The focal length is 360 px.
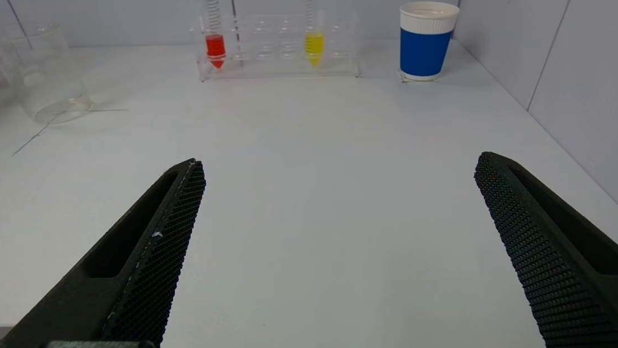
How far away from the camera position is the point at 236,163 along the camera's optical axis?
37.7cm

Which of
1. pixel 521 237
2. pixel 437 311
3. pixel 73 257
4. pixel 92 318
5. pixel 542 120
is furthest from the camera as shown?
pixel 542 120

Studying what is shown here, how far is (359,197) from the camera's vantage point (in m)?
0.33

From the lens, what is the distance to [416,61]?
1.649ft

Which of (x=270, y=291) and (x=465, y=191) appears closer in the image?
(x=270, y=291)

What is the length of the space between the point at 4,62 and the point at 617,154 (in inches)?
24.67

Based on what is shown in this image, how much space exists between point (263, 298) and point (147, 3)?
617 millimetres

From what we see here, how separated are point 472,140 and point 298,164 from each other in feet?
0.64

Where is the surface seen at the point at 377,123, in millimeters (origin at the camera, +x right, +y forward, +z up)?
(81, 433, 60)

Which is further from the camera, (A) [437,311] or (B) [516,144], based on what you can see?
(B) [516,144]

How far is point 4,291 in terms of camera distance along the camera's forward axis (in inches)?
10.18

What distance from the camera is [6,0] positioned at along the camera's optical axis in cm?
65.6

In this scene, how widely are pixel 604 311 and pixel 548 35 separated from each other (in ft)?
1.42

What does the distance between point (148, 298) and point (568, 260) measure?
0.308 ft

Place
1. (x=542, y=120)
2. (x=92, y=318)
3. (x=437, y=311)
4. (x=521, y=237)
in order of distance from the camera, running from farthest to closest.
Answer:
(x=542, y=120) > (x=437, y=311) > (x=521, y=237) > (x=92, y=318)

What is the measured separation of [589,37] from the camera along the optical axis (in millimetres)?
341

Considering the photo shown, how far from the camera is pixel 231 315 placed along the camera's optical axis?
0.24m

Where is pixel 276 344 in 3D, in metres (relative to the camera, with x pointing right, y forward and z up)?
(-0.020, 0.222, -0.105)

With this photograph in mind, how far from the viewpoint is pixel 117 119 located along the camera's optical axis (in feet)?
1.51

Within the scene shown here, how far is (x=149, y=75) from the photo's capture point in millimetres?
574

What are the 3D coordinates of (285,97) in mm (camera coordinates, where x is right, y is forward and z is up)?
(-31, 496, 104)

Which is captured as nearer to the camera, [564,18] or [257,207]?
[257,207]

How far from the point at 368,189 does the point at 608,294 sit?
0.27 m
